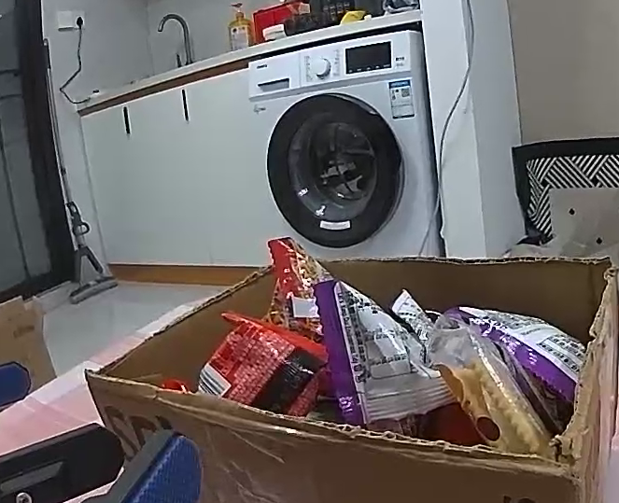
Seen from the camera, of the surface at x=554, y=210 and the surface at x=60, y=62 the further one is the surface at x=60, y=62.
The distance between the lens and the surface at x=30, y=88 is 10 feet.
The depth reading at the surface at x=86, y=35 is 11 feet.
